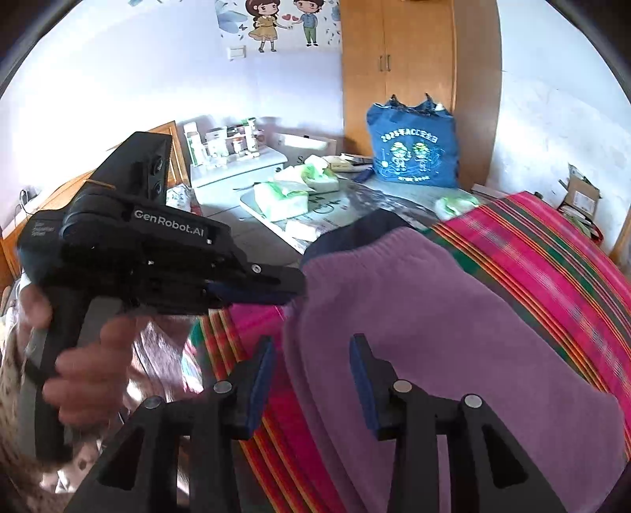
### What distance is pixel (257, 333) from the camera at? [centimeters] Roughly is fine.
About 20cm.

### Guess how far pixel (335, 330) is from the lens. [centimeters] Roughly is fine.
17cm from the camera.

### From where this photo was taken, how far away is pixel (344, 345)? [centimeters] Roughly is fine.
Looks like 16cm.

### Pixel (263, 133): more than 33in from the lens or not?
yes

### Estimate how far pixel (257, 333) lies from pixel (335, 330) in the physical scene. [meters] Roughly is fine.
My estimate is 0.07m.

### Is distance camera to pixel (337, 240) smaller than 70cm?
yes

